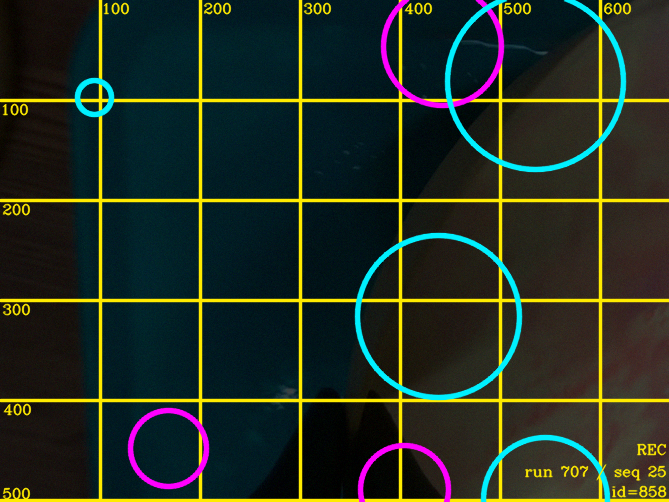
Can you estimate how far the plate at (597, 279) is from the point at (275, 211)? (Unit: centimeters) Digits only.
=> 12.4
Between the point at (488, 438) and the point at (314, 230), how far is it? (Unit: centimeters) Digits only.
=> 10.7
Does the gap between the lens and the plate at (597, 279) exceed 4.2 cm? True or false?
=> true
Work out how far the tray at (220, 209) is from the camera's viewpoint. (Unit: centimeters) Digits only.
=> 19.4
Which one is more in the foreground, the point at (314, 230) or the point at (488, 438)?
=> point at (488, 438)
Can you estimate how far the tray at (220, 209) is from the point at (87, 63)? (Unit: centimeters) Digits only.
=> 8.0
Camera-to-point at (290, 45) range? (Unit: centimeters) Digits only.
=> 17.4
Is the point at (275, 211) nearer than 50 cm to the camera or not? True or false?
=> true
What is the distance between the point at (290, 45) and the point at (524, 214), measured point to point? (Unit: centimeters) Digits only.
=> 12.1
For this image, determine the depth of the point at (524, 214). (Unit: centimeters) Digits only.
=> 9.5
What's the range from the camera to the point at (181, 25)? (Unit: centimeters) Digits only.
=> 18.0
